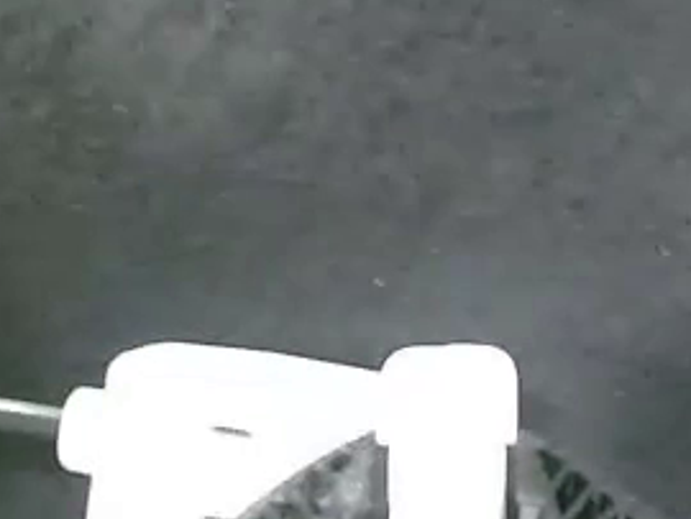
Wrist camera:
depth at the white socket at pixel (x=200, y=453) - 148 millimetres
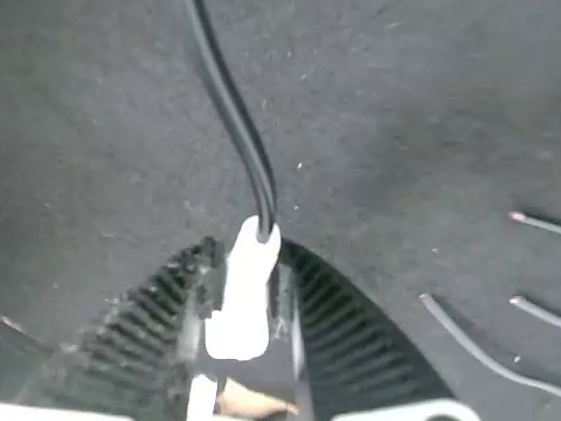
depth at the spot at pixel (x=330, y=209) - 199 millimetres
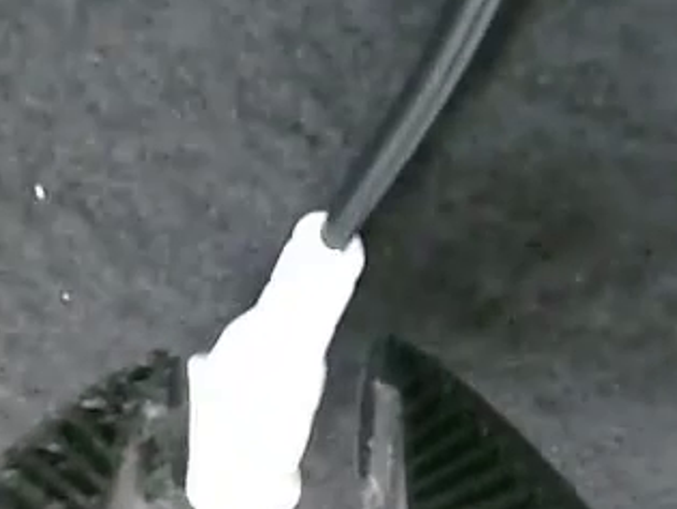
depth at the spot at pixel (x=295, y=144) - 104 millimetres
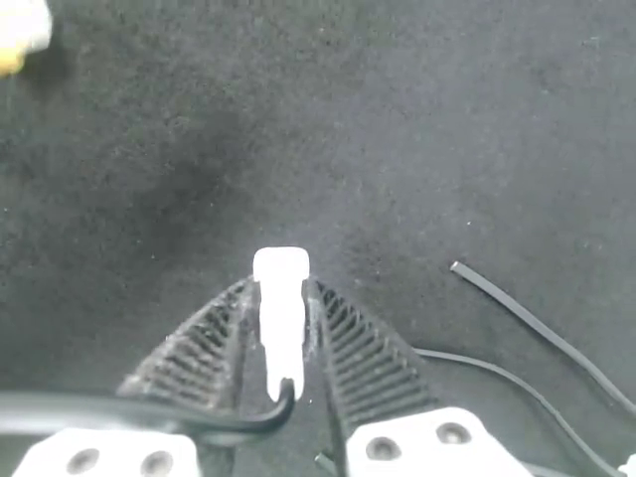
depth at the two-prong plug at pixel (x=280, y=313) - 124 millimetres
